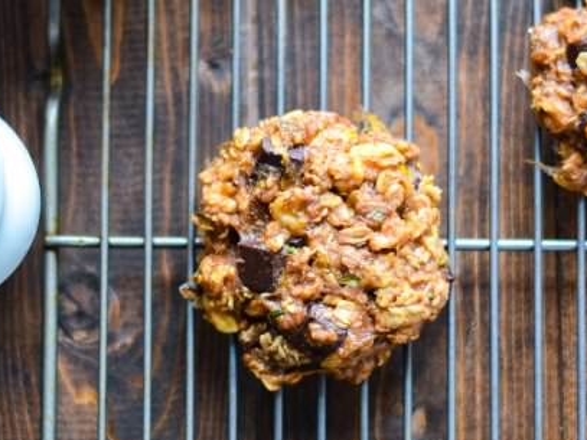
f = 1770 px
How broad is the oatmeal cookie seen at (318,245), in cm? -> 6.9 cm
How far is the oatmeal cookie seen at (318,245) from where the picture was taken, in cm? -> 47.0 cm
